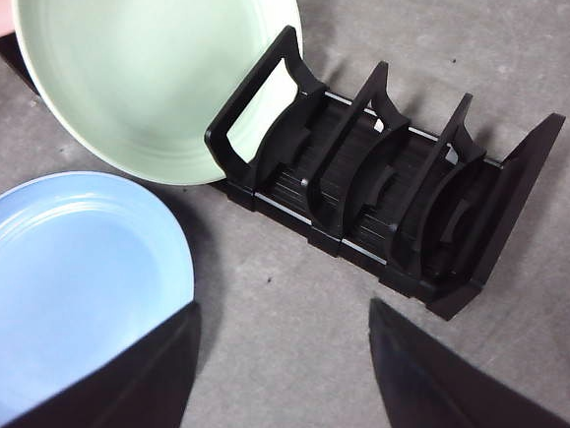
Prompt: camera distance: the green plate at [153, 66] less than the surface at [58, 420]?
[A] Yes [B] No
Response: B

Prompt: Any idea how far the green plate at [153, 66] is from the surface at [560, 330]?
[A] 31.6 cm [B] 59.5 cm
Response: A

Prompt: At what distance from the camera does the surface at [499, 290] appear?
[A] 301.3 cm [B] 139.1 cm [C] 29.6 cm [D] 64.2 cm
Response: C

Prompt: State how much farther from the camera the surface at [413, 56] is than the surface at [403, 268].
[A] 6.4 cm [B] 9.9 cm
Response: B

Prompt: I want to know how far the surface at [563, 91] is from the camera.
[A] 52.5 cm [B] 35.1 cm
Response: B

